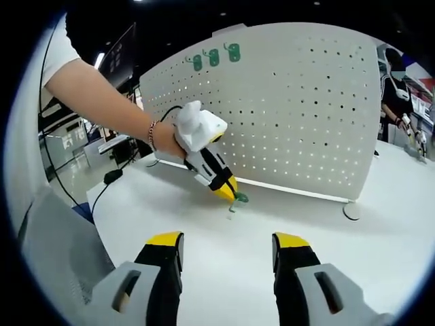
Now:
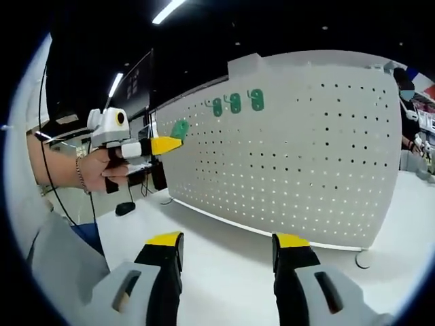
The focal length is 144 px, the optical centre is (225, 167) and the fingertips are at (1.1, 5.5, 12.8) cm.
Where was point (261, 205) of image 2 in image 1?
[242, 161]
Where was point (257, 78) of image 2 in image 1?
[235, 34]
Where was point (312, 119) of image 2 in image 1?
[288, 78]
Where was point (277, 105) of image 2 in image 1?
[253, 59]
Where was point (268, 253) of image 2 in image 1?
[258, 202]
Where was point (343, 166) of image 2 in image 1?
[320, 123]
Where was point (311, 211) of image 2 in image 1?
[291, 165]
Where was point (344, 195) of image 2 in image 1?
[323, 151]
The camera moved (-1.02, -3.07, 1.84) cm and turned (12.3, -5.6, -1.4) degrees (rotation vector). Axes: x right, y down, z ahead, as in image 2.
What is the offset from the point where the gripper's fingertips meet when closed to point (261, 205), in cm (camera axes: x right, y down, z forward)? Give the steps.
Match in image 1: (242, 161)
Lens distortion: too large to triangulate
Estimated depth: about 31.7 cm
Right of the camera: about 8.2 cm
Down from the camera: about 8.9 cm
Offset = (right, down, depth) - fingertips = (8.2, 8.9, 31.7) - (1.1, 5.5, 12.8) = (7.1, 3.4, 18.9) cm
Is that point where the fingertips would close? no
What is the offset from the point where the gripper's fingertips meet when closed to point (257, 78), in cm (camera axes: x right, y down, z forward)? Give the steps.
Match in image 1: (235, 34)
Lens distortion: too large to triangulate
Estimated depth: about 24.1 cm
Right of the camera: about 6.3 cm
Down from the camera: about -17.5 cm
Offset = (right, down, depth) - fingertips = (6.3, -17.5, 24.1) - (1.1, 5.5, 12.8) = (5.2, -23.0, 11.3) cm
Is that point where the fingertips would close? no
